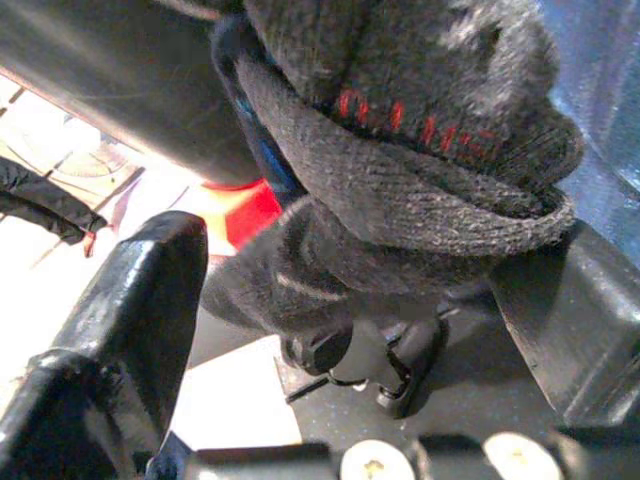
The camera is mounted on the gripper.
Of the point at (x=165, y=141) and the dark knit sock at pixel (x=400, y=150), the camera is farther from the point at (x=165, y=141).
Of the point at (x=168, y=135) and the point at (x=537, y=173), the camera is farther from the point at (x=168, y=135).
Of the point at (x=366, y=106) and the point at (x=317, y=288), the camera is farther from the point at (x=317, y=288).
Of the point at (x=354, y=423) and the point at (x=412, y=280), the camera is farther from the point at (x=354, y=423).
